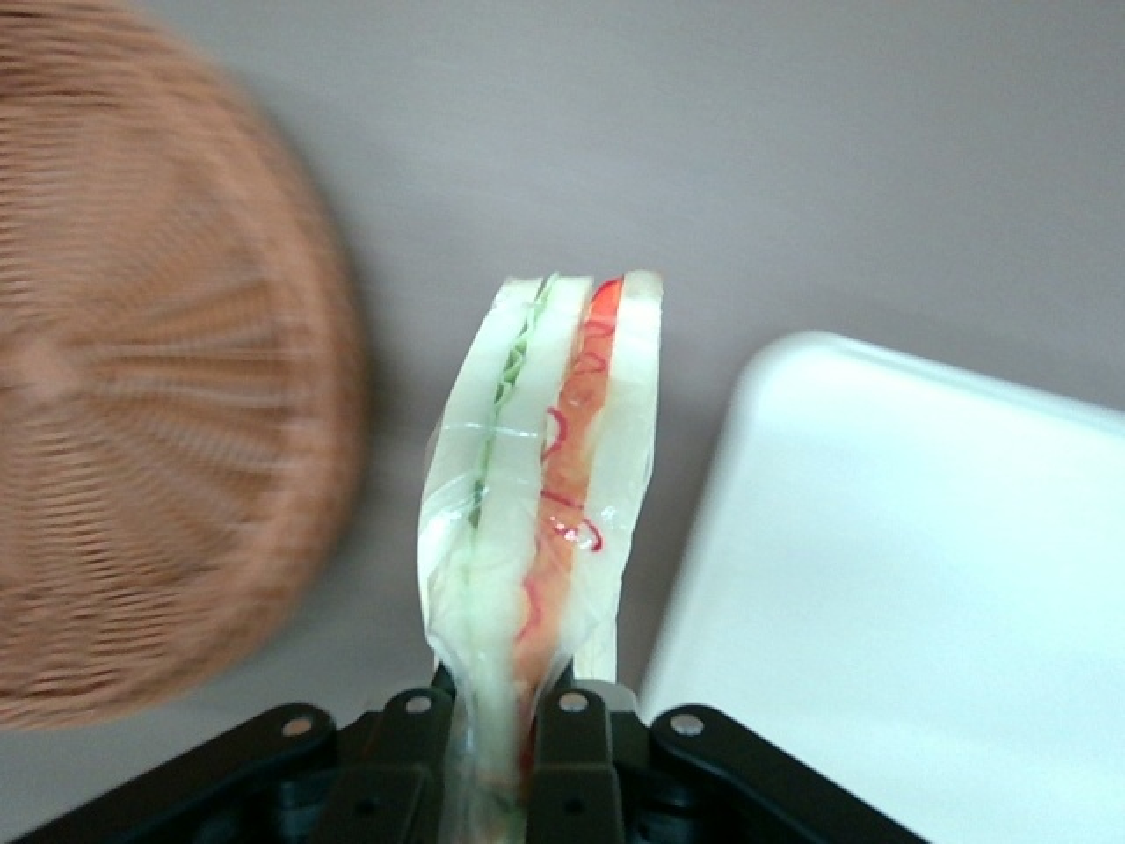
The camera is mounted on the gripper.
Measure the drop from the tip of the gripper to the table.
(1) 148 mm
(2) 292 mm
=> (1) 148 mm
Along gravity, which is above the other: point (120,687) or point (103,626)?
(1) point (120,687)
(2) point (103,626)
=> (1) point (120,687)
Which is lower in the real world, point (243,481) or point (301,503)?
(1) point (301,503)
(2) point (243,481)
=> (2) point (243,481)
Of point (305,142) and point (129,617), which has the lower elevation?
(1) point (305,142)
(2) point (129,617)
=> (1) point (305,142)
